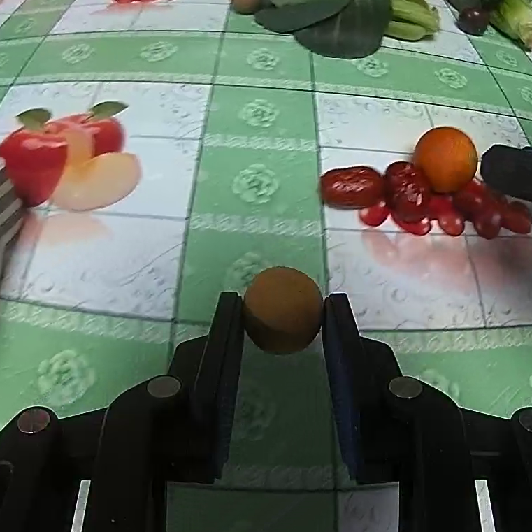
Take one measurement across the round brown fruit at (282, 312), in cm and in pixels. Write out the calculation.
Physical span ≈ 2.6 cm
Endpoints: (282, 266), (282, 355)
Apparent span = 355 - 266 = 89 px
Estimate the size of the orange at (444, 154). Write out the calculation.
Physical span ≈ 3.1 cm
Endpoints: (427, 131), (466, 184)
Apparent span = sqrt((466 - 427)^2 + (184 - 131)^2) = 66 px
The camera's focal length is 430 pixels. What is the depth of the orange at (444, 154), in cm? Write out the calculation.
Depth = focal length * physical span / apparent span = 430 * 3.1 / 66 = 20.2 cm
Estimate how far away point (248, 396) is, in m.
0.141
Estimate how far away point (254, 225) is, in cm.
18.6
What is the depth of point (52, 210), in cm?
18.1
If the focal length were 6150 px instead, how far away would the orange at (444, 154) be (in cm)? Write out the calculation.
Depth = focal length * physical span / apparent span = 6150 * 3.1 / 66 = 288.9 cm
